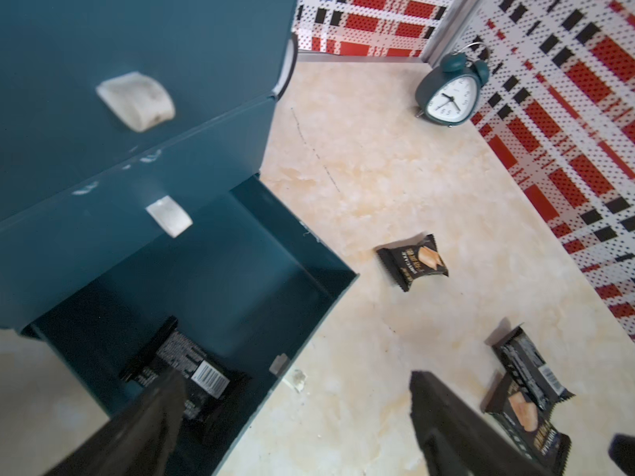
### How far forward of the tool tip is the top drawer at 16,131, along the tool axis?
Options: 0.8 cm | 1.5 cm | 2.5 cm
2.5 cm

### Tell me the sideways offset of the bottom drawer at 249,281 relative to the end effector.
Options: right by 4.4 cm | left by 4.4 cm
left by 4.4 cm

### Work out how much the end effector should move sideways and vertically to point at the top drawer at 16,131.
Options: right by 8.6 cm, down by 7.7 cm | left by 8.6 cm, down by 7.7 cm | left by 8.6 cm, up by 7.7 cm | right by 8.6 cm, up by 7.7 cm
left by 8.6 cm, up by 7.7 cm

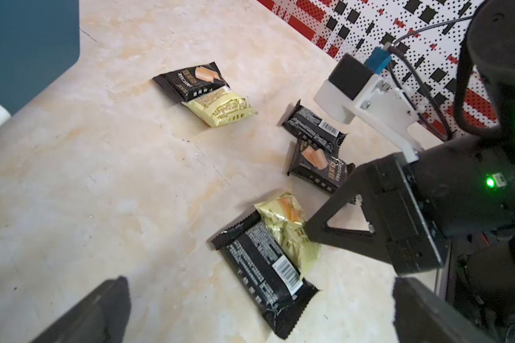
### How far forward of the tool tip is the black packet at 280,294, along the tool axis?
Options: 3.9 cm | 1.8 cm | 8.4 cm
8.4 cm

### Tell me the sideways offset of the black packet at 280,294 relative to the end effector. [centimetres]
Right by 1.8 cm.

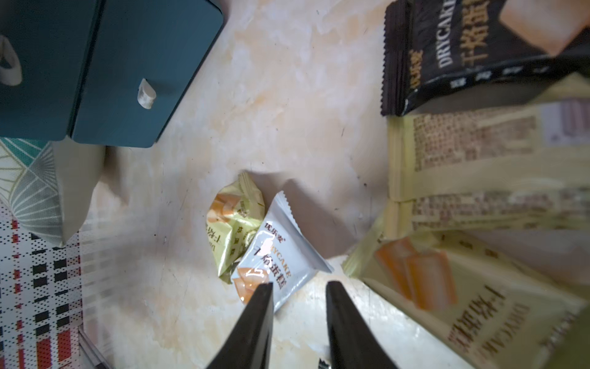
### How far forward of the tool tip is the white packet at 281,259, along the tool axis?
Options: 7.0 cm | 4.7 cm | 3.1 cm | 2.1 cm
3.1 cm

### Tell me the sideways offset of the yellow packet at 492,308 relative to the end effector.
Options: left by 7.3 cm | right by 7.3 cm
right by 7.3 cm

